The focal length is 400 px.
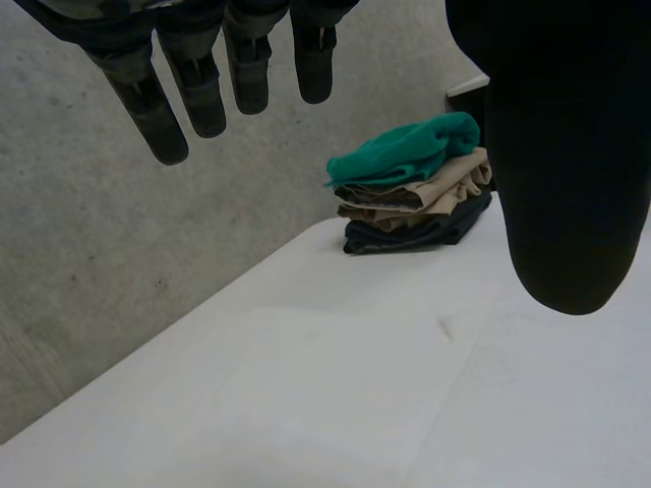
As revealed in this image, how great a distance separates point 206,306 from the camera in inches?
28.94

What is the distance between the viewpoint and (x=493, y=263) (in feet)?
1.61

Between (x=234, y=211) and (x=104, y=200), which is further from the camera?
(x=234, y=211)

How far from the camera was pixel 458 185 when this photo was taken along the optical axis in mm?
603

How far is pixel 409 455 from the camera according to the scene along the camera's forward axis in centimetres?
28.4

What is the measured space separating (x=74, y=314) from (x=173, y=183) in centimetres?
27.8

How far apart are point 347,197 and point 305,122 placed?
45.3 cm

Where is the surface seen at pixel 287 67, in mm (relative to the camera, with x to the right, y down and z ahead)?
(-97, -444, 982)

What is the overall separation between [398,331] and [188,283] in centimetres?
46.5

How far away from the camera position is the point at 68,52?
621 mm

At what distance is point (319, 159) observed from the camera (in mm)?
1052

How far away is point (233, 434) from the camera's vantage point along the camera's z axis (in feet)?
1.21

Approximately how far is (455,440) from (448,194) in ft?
1.24

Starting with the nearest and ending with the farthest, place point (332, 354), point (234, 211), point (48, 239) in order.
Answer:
1. point (332, 354)
2. point (48, 239)
3. point (234, 211)

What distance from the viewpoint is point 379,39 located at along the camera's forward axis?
51.70 inches

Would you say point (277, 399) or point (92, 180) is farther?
point (92, 180)

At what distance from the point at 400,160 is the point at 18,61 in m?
0.57

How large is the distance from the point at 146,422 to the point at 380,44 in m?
1.29

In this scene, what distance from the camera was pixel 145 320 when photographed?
2.252ft

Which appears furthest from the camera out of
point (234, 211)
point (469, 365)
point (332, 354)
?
point (234, 211)

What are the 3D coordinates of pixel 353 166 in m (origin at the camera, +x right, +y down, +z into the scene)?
(0.041, -0.122, 0.602)

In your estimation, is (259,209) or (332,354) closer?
(332,354)

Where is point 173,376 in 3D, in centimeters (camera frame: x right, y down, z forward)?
(-20.0, 16.9, 52.0)
